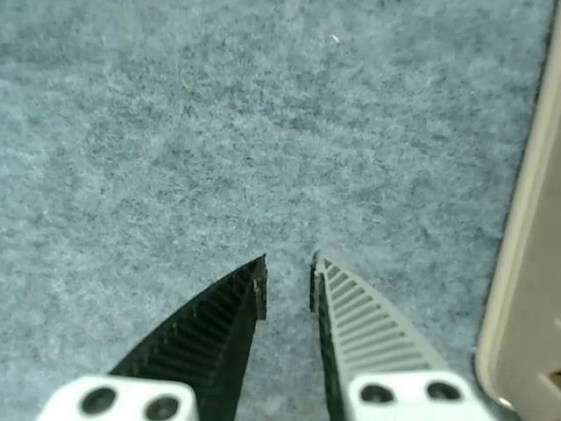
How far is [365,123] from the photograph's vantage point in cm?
12.0

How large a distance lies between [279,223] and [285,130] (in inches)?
1.14

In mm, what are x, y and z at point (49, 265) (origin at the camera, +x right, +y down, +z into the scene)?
(-76, 18, 131)

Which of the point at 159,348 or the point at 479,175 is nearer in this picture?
the point at 159,348

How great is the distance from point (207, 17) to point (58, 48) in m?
0.046

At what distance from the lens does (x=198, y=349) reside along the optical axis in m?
0.089

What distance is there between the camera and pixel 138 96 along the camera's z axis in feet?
0.395

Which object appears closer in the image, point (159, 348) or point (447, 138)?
point (159, 348)

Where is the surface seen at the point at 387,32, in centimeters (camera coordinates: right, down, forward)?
(3.1, -5.1, 11.5)

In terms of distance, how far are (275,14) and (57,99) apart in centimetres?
7.1

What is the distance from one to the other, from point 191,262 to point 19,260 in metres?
0.057

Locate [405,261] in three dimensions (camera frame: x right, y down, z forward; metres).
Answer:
(0.040, 0.016, 0.126)

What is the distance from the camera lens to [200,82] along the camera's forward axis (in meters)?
0.119

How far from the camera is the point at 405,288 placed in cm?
12.8

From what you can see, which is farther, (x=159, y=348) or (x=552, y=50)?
(x=552, y=50)

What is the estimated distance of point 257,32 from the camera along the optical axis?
4.57 inches

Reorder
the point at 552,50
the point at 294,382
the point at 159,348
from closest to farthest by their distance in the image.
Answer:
1. the point at 159,348
2. the point at 552,50
3. the point at 294,382

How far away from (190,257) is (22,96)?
71 millimetres

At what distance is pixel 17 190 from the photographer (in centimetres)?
12.7

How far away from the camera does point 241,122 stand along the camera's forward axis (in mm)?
121

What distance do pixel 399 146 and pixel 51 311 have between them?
0.413 ft

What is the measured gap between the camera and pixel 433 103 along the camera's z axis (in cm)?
11.8

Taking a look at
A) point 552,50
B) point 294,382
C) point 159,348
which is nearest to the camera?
point 159,348
